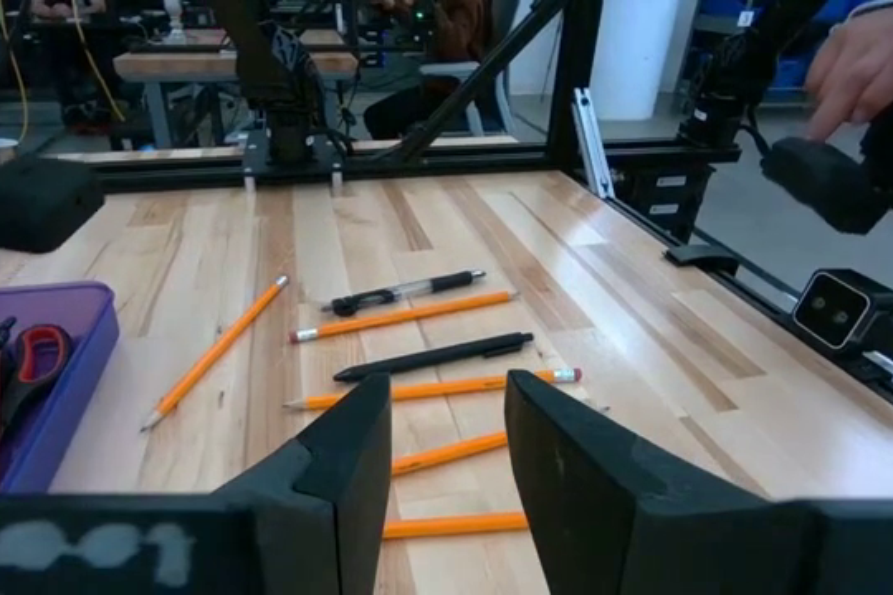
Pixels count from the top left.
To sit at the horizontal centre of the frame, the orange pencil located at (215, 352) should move right.
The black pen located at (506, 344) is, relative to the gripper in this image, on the right.
